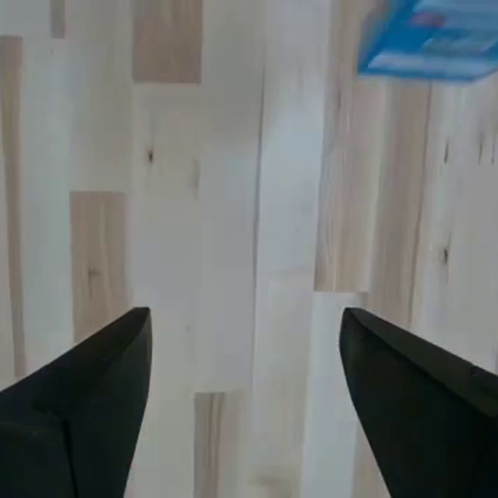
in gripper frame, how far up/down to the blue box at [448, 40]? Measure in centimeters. up: 6.6
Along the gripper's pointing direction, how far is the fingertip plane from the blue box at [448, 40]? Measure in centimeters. 2.8
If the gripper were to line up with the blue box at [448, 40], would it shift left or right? right
